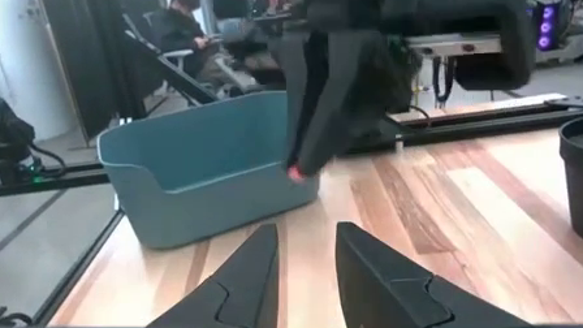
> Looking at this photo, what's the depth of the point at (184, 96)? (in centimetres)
Maybe 69.3cm.
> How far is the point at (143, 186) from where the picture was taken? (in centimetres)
Its depth is about 43.9cm.
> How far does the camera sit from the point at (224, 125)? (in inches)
Around 24.9in.
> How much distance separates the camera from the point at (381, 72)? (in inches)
The camera is 9.2in from the point at (381, 72).
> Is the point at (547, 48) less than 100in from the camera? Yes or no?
No
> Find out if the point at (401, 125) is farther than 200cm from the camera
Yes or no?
No
